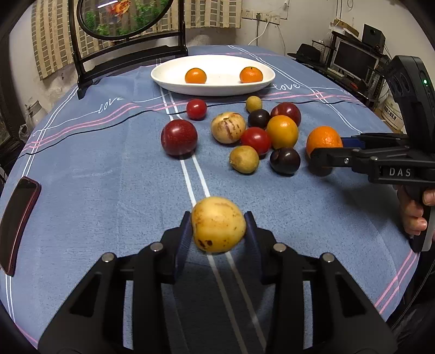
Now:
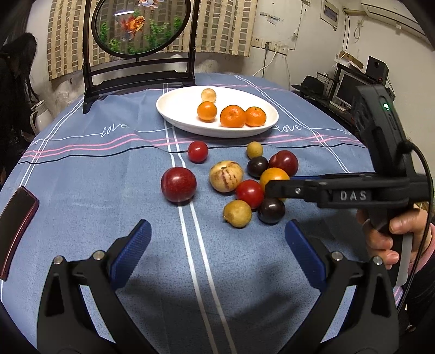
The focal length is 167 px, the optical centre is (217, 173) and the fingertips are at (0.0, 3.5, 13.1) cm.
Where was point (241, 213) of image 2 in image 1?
[249, 155]
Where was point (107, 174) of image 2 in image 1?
[107, 143]
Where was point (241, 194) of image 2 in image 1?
[247, 141]
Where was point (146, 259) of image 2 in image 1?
[150, 215]
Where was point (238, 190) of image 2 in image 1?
[242, 138]
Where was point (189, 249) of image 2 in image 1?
[194, 200]
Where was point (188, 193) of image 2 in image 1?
[189, 144]
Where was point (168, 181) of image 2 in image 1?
[168, 134]
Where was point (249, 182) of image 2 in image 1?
[254, 129]
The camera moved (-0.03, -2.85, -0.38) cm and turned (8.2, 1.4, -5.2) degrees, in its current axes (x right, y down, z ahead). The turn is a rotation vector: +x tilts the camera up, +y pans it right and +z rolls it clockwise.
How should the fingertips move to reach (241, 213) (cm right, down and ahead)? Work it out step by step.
Same point in image 1: (249, 155)
Lens distortion: small
With the camera's turn undone = (249, 155) rotated by (-8.2, -1.4, 5.2) degrees = (245, 182)
Parallax in y = 182 - 213 = -31 px
Pixels from centre = 182 - 173 = 9 px
Depth = (focal length * move down - pixels from centre * move ahead) / parallax = (167 * (-2.85) - 9 * (-0.38)) / (-31) = (-475.95 - (-3.42)) / (-31) = -472.53 / (-31) = 15.2 cm
Right of the camera ≈ 2.3 cm
Down from the camera ≈ 3.8 cm
Offset = (right, down, depth) - fingertips = (2.3, 3.8, 15.2) - (0.0, 3.5, 13.1) = (2.3, 0.3, 2.1) cm
Between the fingers? no
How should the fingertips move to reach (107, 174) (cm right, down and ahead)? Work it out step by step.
Same point in image 1: (107, 143)
Lens distortion: too large to triangulate
Depth by eye ≈ 19.1 cm
Right of the camera ≈ -14.9 cm
Down from the camera ≈ 0.2 cm
Offset = (right, down, depth) - fingertips = (-14.9, 0.2, 19.1) - (0.0, 3.5, 13.1) = (-14.9, -3.3, 6.0) cm
Between the fingers? no
